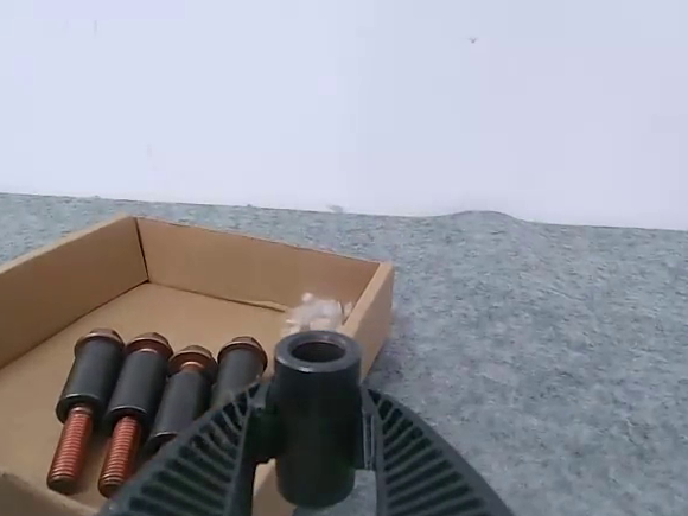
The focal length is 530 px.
Please work out how wide the upright black sleeve is.
(A) 13.3 cm
(B) 3.5 cm
(C) 1.8 cm
(D) 6.8 cm
Answer: C
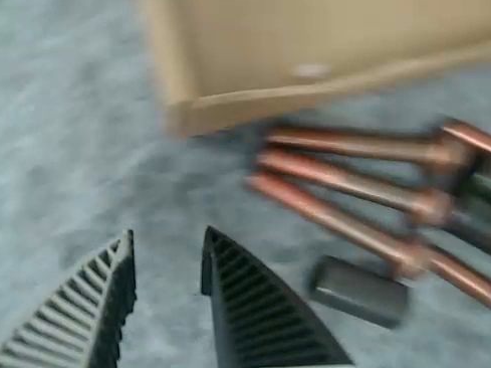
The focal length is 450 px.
Please work out how wide the sleeve is.
Answer: 1.7 cm.
